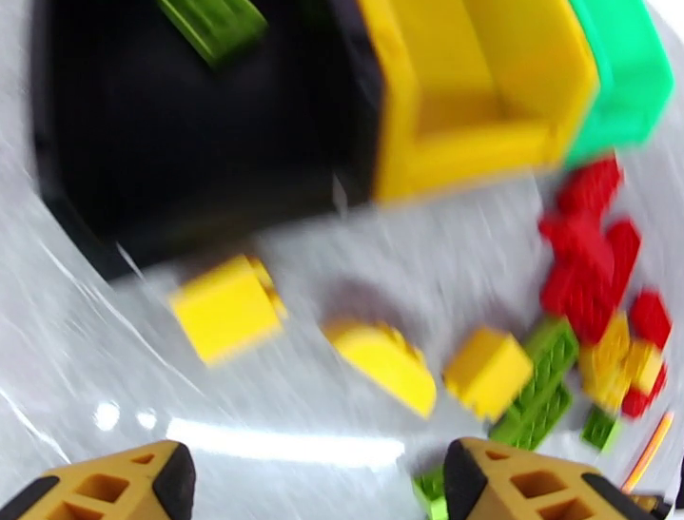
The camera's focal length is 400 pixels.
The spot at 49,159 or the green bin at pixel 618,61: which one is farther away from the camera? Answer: The green bin at pixel 618,61, by depth.
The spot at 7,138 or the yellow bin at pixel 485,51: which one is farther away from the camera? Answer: The yellow bin at pixel 485,51, by depth.
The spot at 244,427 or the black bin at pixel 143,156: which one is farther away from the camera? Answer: The spot at 244,427, by depth.
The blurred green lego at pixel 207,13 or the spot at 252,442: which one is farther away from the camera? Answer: The spot at 252,442, by depth.
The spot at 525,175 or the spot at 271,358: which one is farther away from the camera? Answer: The spot at 525,175, by depth.
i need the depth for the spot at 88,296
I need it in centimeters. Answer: Close to 17.2 centimeters.
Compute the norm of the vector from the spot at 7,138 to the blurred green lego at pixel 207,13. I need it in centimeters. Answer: It's about 13.1 centimeters.
